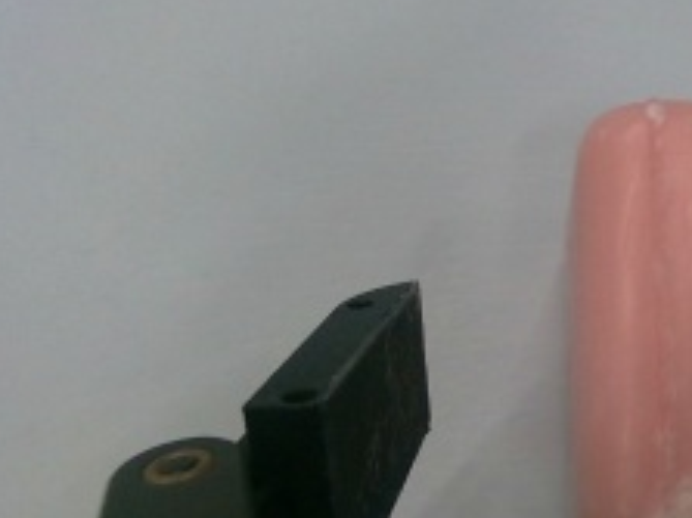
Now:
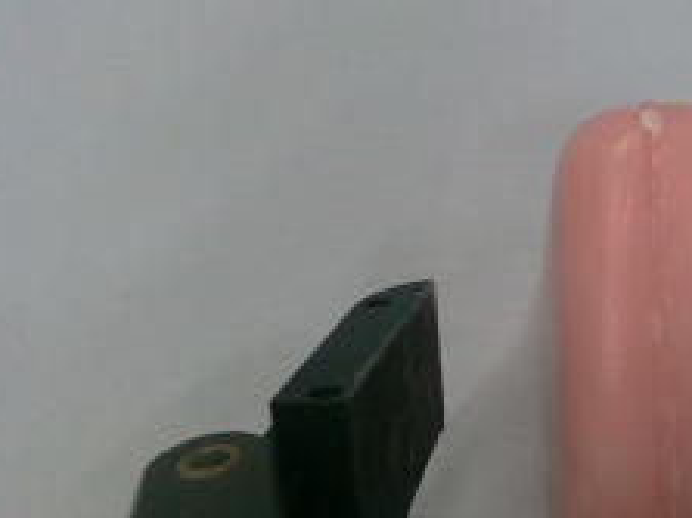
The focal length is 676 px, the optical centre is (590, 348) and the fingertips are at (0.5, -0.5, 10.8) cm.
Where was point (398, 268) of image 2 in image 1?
[430, 259]
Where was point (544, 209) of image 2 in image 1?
[564, 203]
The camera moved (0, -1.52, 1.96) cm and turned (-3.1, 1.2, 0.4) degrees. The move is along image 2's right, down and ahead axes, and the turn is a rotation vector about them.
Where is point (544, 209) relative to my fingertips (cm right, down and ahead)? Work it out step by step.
In image 1: (564, 203)
Lens distortion: small
Corrected for the turn = (564, 203) rotated by (3.1, -1.2, -0.4) degrees = (548, 164)
Parallax in y = 164 - 209 = -45 px
Pixels from centre = 164 - 348 = -184 px
Depth = (focal length * move down - pixels from centre * move ahead) / parallax = (676 * (-1.52) - (-184) * 1.96) / (-45) = (-1027.52 - (-360.64)) / (-45) = -666.88 / (-45) = 14.8 cm
Right of the camera = (x - centre x) * depth / focal length = (544 - 590) * 14.8 / 676 = -1.0 cm
Down from the camera = (y - centre y) * depth / focal length = (209 - 348) * 14.8 / 676 = -3.0 cm
Offset = (right, down, depth) - fingertips = (-1.0, -3.0, 14.8) - (0.5, -0.5, 10.8) = (-1.5, -2.5, 4.0) cm
Is that point where the fingertips would close? no
